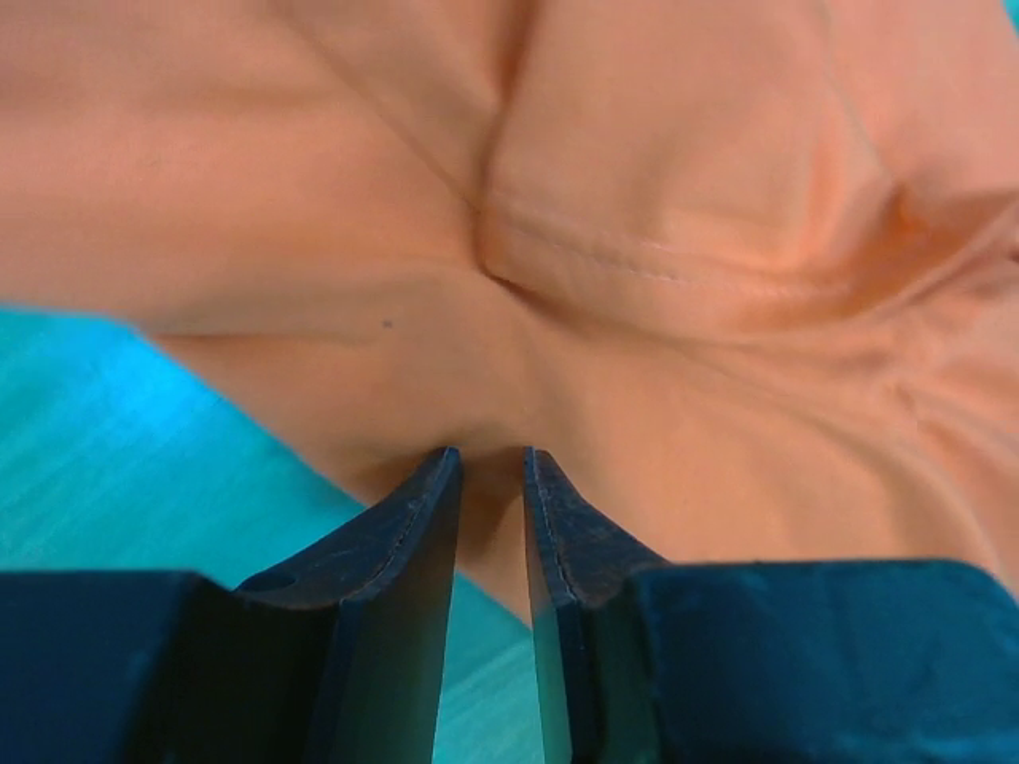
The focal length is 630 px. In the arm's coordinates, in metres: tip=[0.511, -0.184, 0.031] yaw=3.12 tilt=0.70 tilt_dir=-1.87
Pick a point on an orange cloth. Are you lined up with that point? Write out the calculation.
Orange cloth: pixel (688, 247)
Spot straight below the gripper: (485, 451)
Offset right in the image ≈ 0.050 m
Offset up in the image ≈ 0.049 m
Image right, in the arm's axes = (cos(yaw), sin(yaw)) = (cos(3.12), sin(3.12)) = (-1.000, 0.022)
Image up, in the arm's axes = (-sin(yaw), cos(yaw)) = (-0.022, -1.000)
Move = offset right * image right + offset up * image up = 0.050 * (-1.000, 0.022) + 0.049 * (-0.022, -1.000) = (-0.051, -0.048) m
New position = tip + move = (0.511, -0.184) + (-0.051, -0.048) = (0.460, -0.232) m
Length of the move = sqrt((-0.051)^2 + (-0.048)^2) = 0.070 m
Lined up (within 0.02 m)? 0.070 >= 0.02, so no
